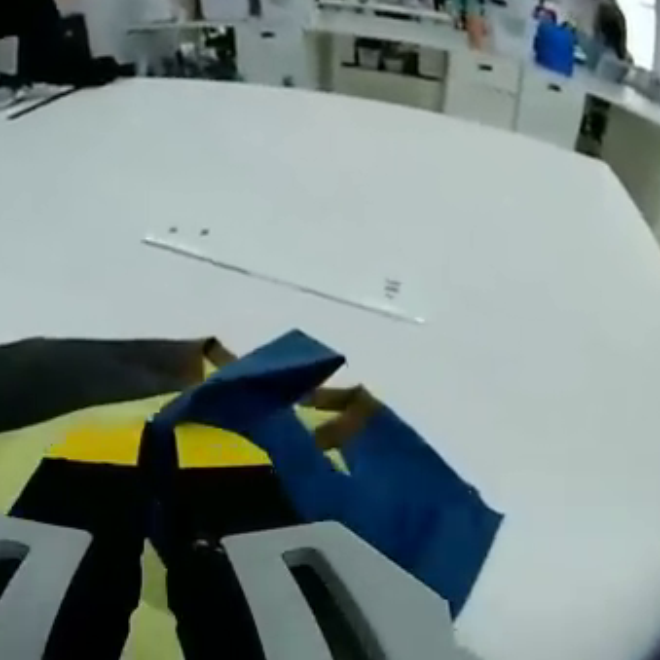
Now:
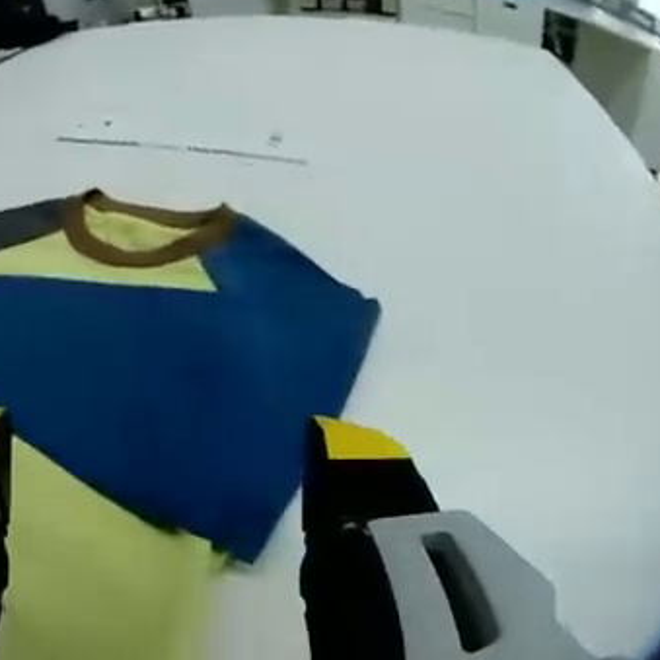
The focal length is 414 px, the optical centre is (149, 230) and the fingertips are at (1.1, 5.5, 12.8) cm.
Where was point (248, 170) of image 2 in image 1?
[361, 324]
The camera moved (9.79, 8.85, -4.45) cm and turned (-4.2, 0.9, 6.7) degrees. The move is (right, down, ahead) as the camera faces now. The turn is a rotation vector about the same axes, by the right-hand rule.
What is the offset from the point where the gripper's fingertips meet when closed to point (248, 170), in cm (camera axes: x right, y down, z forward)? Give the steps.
In image 1: (361, 324)
Lens distortion: too large to triangulate
Depth by eye ≈ 34.7 cm
Right of the camera ≈ 8.5 cm
Down from the camera ≈ -5.2 cm
Offset = (right, down, depth) - fingertips = (8.5, -5.2, 34.7) - (1.1, 5.5, 12.8) = (7.4, -10.7, 21.9) cm
Between the fingers? no
